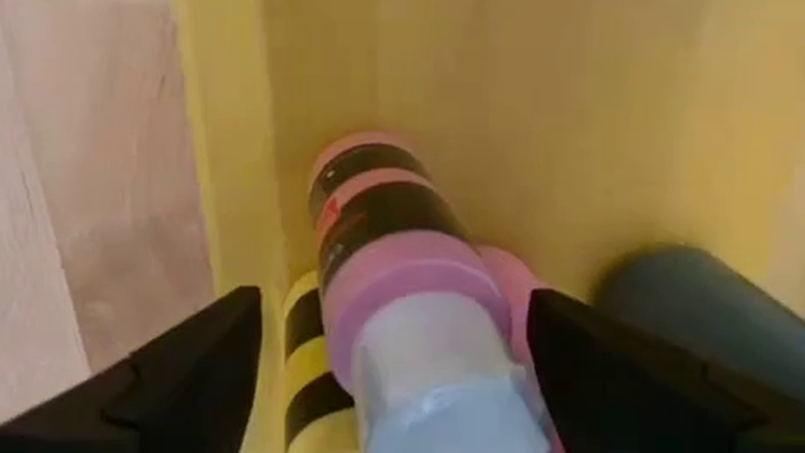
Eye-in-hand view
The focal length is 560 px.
Would a camera move just long enough to touch the pink bottle at (412, 344) be too short to touch the yellow bottle at (311, 377)?
yes
Would the pink bottle at (412, 344) need a longer hook than the yellow bottle at (311, 377) to pull it in to the camera?
no
